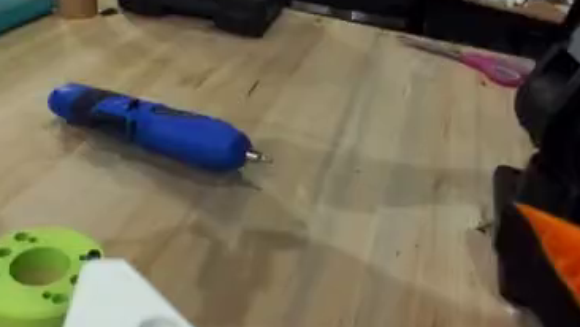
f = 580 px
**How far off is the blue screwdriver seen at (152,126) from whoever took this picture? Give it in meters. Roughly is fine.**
Its depth is about 0.51 m.

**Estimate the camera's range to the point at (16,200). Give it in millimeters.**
Somewhere near 442 mm.

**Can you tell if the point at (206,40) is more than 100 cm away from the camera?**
no

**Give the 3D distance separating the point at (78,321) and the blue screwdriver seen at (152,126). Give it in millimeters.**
roughly 417 mm

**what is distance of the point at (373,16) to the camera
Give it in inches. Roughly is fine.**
Depth: 77 in.

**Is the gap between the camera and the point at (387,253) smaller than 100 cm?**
yes

